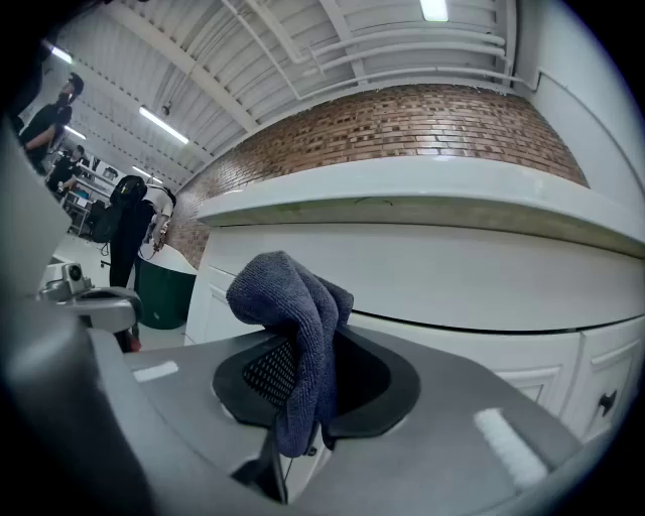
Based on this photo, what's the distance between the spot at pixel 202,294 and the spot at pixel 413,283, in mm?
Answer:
371 mm
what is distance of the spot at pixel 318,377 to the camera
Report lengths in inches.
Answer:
3.3 in
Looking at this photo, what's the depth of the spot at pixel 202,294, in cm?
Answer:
26.7 cm
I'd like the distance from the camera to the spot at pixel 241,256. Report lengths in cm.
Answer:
23.6 cm
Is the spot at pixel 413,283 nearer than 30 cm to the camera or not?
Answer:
Yes
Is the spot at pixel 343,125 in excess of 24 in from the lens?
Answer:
Yes
